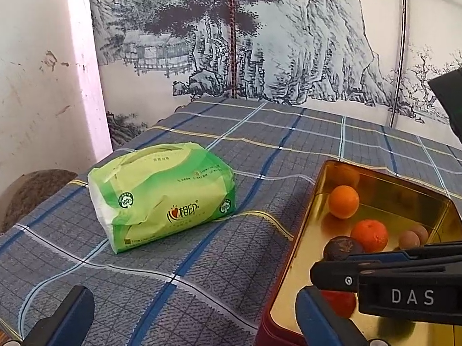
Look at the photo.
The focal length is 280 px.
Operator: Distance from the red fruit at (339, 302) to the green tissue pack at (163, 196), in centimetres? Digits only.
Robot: 17
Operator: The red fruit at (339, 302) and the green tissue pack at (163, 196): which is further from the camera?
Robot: green tissue pack
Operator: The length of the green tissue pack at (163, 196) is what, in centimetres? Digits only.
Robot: 14
